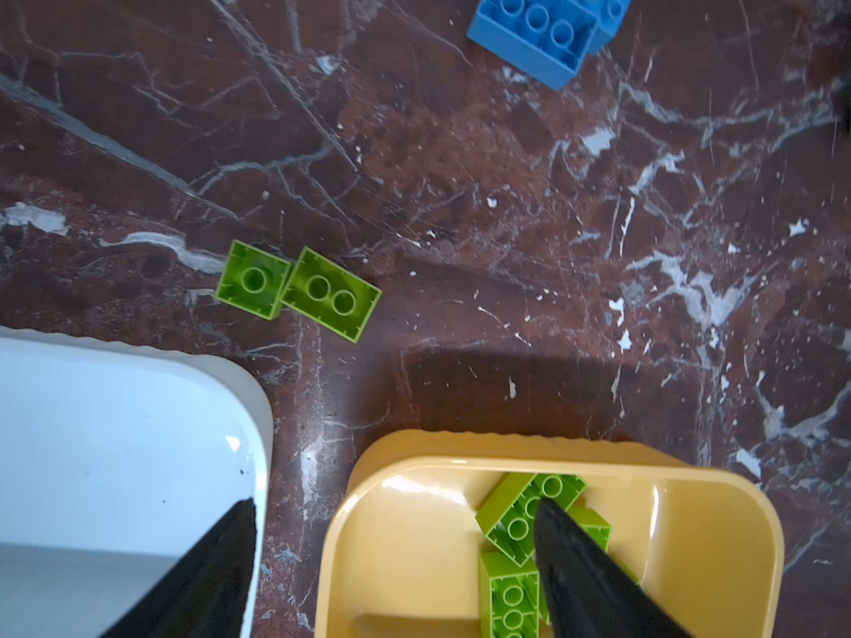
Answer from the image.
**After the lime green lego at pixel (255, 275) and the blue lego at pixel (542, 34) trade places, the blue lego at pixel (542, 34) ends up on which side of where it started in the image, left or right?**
left

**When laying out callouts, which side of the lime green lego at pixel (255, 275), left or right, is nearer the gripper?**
right

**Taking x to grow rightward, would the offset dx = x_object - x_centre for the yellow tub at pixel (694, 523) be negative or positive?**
positive

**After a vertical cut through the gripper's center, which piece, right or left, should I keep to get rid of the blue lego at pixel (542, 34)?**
left

